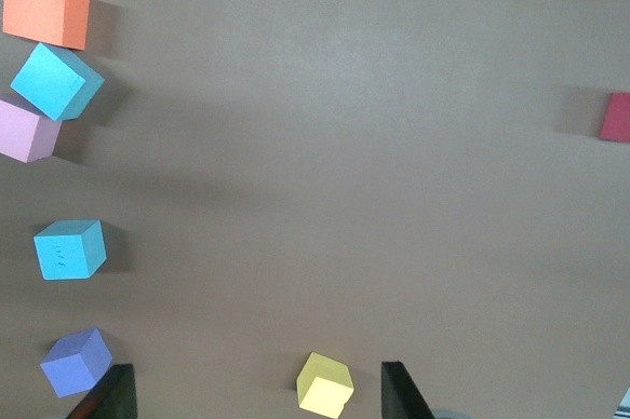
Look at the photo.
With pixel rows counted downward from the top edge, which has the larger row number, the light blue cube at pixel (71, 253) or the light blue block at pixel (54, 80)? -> the light blue cube
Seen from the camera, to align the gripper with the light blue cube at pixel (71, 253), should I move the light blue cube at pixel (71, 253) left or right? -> right
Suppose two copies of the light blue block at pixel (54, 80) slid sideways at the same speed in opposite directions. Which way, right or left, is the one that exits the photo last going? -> right
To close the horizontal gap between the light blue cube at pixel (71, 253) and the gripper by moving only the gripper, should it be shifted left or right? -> left
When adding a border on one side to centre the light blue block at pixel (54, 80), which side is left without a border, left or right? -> right
